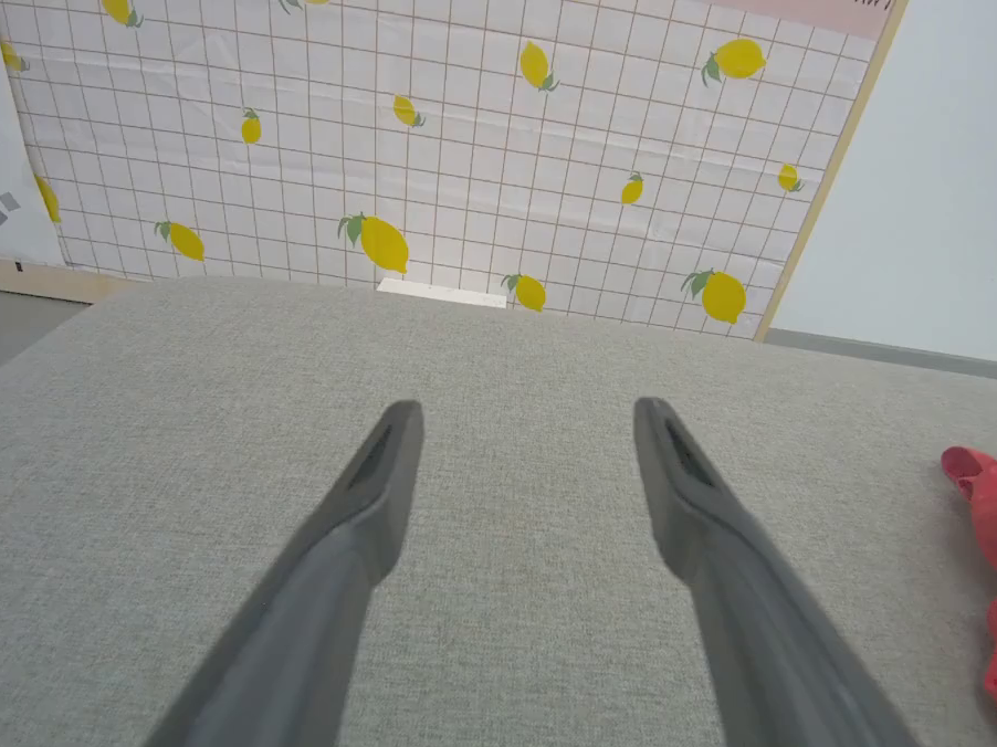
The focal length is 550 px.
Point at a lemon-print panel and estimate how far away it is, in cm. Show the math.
Position in the image: (464, 143)
Endpoints: (33, 168), (828, 168)
Apparent span = 828 - 33 = 795 px
Actual span ~ 128.6 cm
Distance from the camera = focal length * actual span / apparent span = 550 * 128.6 / 795 = 89.0 cm
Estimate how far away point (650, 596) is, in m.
0.224
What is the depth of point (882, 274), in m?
1.110
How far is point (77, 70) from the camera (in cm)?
79.6
